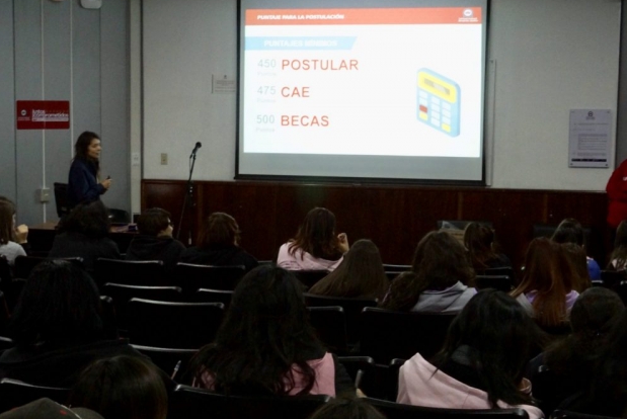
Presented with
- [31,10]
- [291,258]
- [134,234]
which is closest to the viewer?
[291,258]

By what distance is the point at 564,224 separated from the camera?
17.7ft

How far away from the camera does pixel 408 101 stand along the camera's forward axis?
8.98 metres

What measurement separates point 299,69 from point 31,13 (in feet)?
9.19

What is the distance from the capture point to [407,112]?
899 centimetres

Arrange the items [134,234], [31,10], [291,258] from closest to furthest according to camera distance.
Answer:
[291,258] < [134,234] < [31,10]

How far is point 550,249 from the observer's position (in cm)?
392

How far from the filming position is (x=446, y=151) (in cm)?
896

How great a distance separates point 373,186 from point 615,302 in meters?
6.29

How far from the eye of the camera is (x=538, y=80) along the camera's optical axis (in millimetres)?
8819

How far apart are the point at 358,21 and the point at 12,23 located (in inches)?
139

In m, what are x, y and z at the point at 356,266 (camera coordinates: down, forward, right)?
(0.29, 4.36, 0.22)

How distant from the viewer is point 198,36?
9346 mm

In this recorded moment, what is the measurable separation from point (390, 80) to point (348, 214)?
147 centimetres

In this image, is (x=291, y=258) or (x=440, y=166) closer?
(x=291, y=258)

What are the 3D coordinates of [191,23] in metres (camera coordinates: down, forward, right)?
(-2.03, 9.35, -1.33)

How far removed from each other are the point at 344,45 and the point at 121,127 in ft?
8.80

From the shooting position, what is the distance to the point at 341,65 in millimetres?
9036

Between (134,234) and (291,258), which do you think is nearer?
(291,258)

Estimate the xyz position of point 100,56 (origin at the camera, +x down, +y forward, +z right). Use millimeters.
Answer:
(-1684, 9385, -2335)

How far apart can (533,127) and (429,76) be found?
119cm

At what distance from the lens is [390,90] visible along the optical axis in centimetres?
901
